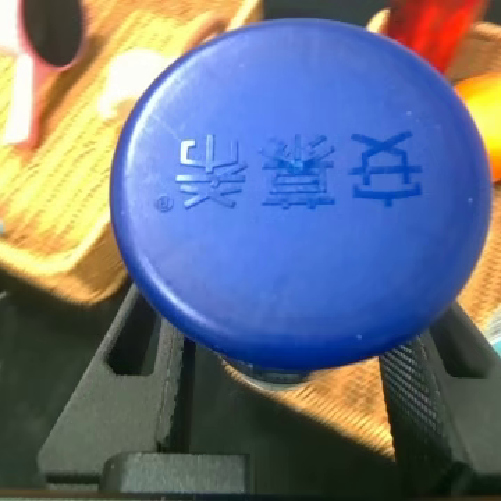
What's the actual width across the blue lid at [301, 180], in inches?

2.2 in

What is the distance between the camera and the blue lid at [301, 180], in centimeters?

6.7 cm

